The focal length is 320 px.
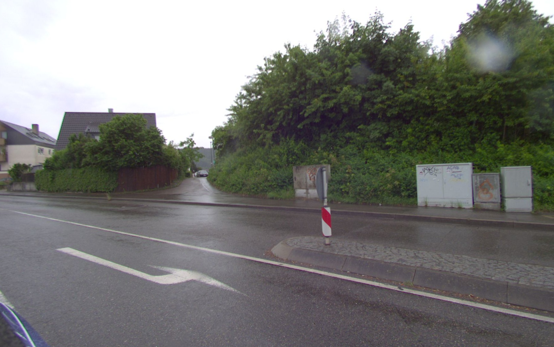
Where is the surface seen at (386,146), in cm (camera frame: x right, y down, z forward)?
(533, -128, 1559)

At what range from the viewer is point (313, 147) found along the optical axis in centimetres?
1788

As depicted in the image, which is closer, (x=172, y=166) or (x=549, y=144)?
(x=549, y=144)

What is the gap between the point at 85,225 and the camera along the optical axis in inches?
387

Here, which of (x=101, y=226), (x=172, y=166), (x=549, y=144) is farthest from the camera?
(x=172, y=166)

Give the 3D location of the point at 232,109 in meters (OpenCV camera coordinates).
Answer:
(-3.18, -4.37, 22.60)

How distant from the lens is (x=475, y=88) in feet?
44.2

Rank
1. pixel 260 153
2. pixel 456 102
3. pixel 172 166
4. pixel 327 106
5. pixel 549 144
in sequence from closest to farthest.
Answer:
pixel 549 144
pixel 456 102
pixel 327 106
pixel 260 153
pixel 172 166

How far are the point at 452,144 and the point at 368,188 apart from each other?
4.93m

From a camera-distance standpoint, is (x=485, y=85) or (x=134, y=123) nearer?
(x=485, y=85)

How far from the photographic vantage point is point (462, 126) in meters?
14.2

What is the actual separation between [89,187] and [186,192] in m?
7.96

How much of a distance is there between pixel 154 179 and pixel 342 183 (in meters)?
15.1

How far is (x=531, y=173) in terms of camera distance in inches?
406

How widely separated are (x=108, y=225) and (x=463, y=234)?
11.7m

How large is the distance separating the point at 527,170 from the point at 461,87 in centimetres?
455

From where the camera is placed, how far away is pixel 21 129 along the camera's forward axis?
6079cm

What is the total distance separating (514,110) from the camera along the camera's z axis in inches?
515

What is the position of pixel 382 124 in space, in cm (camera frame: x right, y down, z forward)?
(508, -230, 1546)

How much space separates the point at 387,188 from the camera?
42.7ft

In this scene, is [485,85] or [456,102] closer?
[485,85]

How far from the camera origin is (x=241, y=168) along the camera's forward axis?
2122 centimetres

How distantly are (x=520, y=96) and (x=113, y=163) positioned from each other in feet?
76.3
